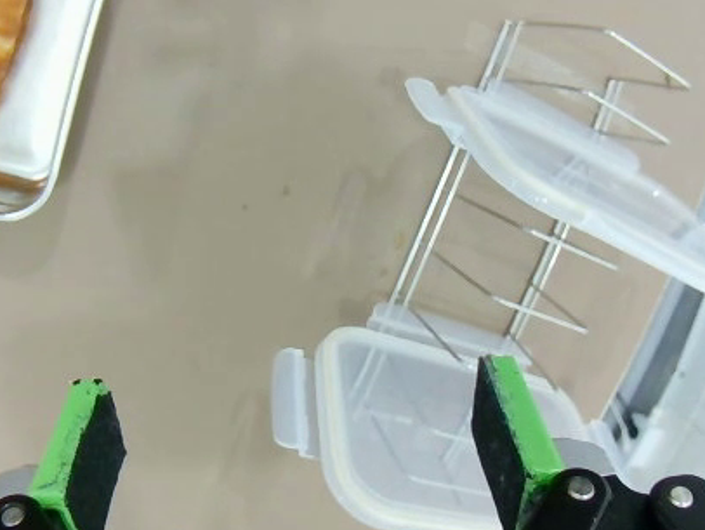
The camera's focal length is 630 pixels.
Along the viewing direction, how far away is pixel [533, 339] in cm? Answer: 43.4 centimetres
Along the viewing direction, how far away is pixel [68, 131] in cm? Answer: 31.2 centimetres
Along the viewing direction, how far away is pixel [261, 247] in cm? Answer: 37.1 centimetres
Along the viewing direction, how far away is pixel [528, 313] in cm? Answer: 42.2 centimetres
Along the viewing direction, how far away is pixel [683, 86] in cm? Answer: 41.1 centimetres
Along the viewing direction, how far away is pixel [488, 318] in cm? Answer: 42.0 centimetres
what is distance of pixel [44, 11] to the camera
[cm] Answer: 30.5 centimetres
